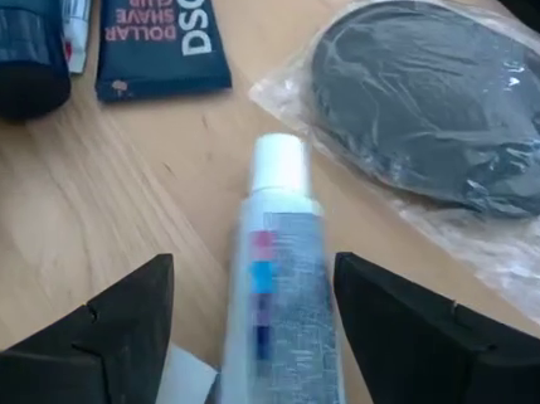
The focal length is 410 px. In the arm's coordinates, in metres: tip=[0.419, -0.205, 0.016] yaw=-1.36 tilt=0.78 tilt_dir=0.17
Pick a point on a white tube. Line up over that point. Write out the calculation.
White tube: at (285, 291)
Where the gripper would land: (252, 269)
Offset right in the image ~ 0.006 m
Offset up in the image ~ -0.009 m
Image right, in the arm's axes = (cos(yaw), sin(yaw)) = (cos(-1.36), sin(-1.36)) = (0.209, -0.978)
Image up, in the arm's axes = (-sin(yaw), cos(yaw)) = (0.978, 0.209)
Move = offset right * image right + offset up * image up = 0.006 * (0.209, -0.978) + (-0.009) * (0.978, 0.209) = (-0.008, -0.008) m
Target = tip + move = (0.419, -0.205) + (-0.008, -0.008) = (0.411, -0.213) m
Length of the move = sqrt((-0.008)**2 + (-0.008)**2) = 0.011 m
Already lined up (within 0.02 m)? 0.011 < 0.02, so yes
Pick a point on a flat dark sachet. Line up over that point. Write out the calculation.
Flat dark sachet: at (155, 28)
Where the gripper would land: (252, 269)
Offset right in the image ~ -0.030 m
Offset up in the image ~ 0.083 m
Image right, in the arm's axes = (cos(yaw), sin(yaw)) = (cos(-1.36), sin(-1.36)) = (0.209, -0.978)
Image up, in the arm's axes = (-sin(yaw), cos(yaw)) = (0.978, 0.209)
Move = offset right * image right + offset up * image up = -0.030 * (0.209, -0.978) + 0.083 * (0.978, 0.209) = (0.075, 0.047) m
Target = tip + move = (0.419, -0.205) + (0.075, 0.047) = (0.494, -0.158) m
Length of the move = sqrt(0.075**2 + 0.047**2) = 0.089 m
Already lined up (within 0.02 m)? 0.089 >= 0.02, so no
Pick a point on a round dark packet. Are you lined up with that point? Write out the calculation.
Round dark packet: at (448, 115)
Where the gripper would land: (252, 269)
Offset right in the image ~ 0.067 m
Offset up in the image ~ 0.052 m
Image right, in the arm's axes = (cos(yaw), sin(yaw)) = (cos(-1.36), sin(-1.36)) = (0.209, -0.978)
Image up, in the arm's axes = (-sin(yaw), cos(yaw)) = (0.978, 0.209)
Move = offset right * image right + offset up * image up = 0.067 * (0.209, -0.978) + 0.052 * (0.978, 0.209) = (0.065, -0.055) m
Target = tip + move = (0.419, -0.205) + (0.065, -0.055) = (0.484, -0.260) m
Length of the move = sqrt(0.065**2 + (-0.055)**2) = 0.085 m
Lined up (within 0.02 m)? 0.085 >= 0.02, so no
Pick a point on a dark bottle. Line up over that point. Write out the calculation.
Dark bottle: at (8, 28)
Where the gripper would land: (252, 269)
Offset right in the image ~ -0.069 m
Offset up in the image ~ 0.062 m
Image right, in the arm's axes = (cos(yaw), sin(yaw)) = (cos(-1.36), sin(-1.36)) = (0.209, -0.978)
Image up, in the arm's axes = (-sin(yaw), cos(yaw)) = (0.978, 0.209)
Move = offset right * image right + offset up * image up = -0.069 * (0.209, -0.978) + 0.062 * (0.978, 0.209) = (0.046, 0.080) m
Target = tip + move = (0.419, -0.205) + (0.046, 0.080) = (0.465, -0.125) m
Length of the move = sqrt(0.046**2 + 0.080**2) = 0.092 m
Already lined up (within 0.02 m)? 0.092 >= 0.02, so no
